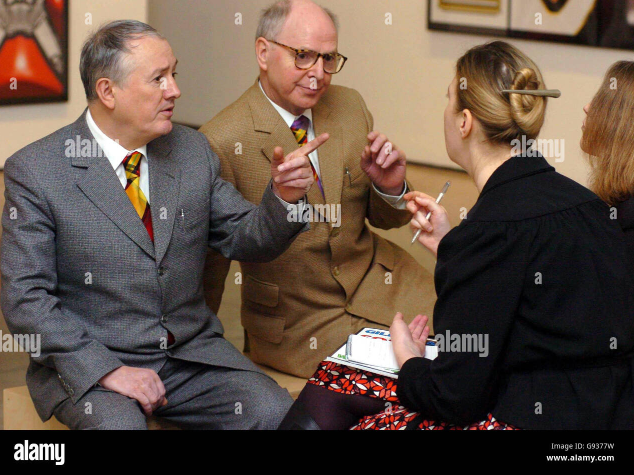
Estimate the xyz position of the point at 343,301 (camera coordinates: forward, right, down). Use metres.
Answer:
(2.95, 0.10, 0.23)

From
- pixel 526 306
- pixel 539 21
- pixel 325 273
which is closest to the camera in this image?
pixel 526 306

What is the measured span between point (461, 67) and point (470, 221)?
1.56 feet

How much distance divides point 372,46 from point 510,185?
5.87m

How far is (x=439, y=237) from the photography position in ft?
7.41

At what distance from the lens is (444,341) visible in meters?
1.83

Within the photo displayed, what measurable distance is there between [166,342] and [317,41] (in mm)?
1194

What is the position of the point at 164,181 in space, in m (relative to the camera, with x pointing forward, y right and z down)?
(2.47, -0.46, -0.17)

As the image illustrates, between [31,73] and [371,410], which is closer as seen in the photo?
[371,410]

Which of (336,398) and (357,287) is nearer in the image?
(336,398)

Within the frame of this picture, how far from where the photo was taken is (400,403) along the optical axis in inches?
80.3

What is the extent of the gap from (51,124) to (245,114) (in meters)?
4.18

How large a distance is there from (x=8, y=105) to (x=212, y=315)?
4577 millimetres

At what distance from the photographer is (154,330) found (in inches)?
94.6

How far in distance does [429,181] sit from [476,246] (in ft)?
17.1

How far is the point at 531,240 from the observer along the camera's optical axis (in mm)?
1779

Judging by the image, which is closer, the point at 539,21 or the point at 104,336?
the point at 104,336

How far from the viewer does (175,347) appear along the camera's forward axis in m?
2.47

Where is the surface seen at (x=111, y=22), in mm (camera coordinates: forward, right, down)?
(2429, -614, -644)

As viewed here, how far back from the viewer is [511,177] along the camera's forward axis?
75.3 inches

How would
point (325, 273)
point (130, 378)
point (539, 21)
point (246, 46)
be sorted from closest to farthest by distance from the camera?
point (130, 378)
point (325, 273)
point (539, 21)
point (246, 46)

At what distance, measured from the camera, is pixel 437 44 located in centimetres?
710

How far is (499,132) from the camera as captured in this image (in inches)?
79.1
